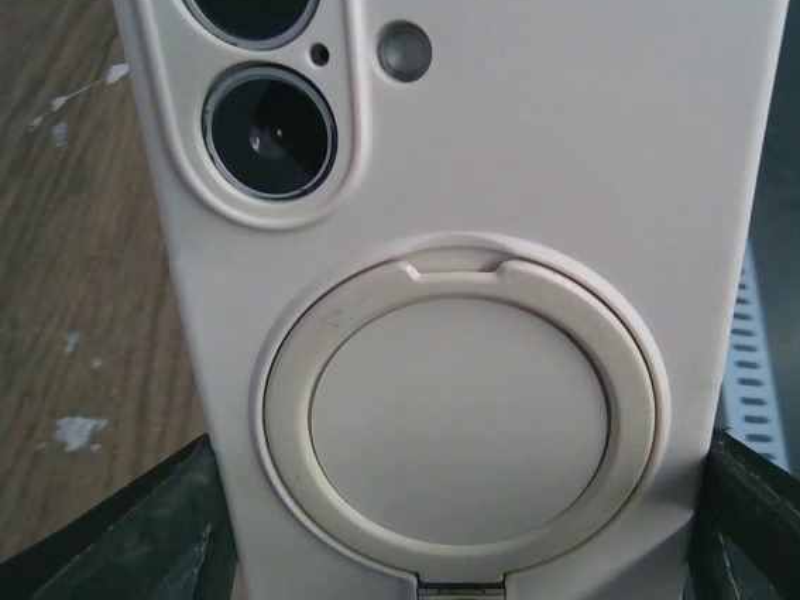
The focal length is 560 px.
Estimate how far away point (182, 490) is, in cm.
8.1
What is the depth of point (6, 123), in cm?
29.4
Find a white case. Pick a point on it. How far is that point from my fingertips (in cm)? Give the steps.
Where the fingertips would meet: pixel (460, 467), depth ~ 9.5 cm
White case: pixel (525, 222), depth ~ 7.0 cm
Forward = object depth - fingertip depth = 7.0 - 9.5 = -2.5 cm
Right of the fingertips ~ 0.8 cm
Down from the fingertips ~ -4.0 cm
Straight-line distance = sqrt(forward**2 + right**2 + down**2) = sqrt((-2.5)**2 + 0.8**2 + (-4.0)**2) = 4.8 cm
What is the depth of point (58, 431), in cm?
24.9
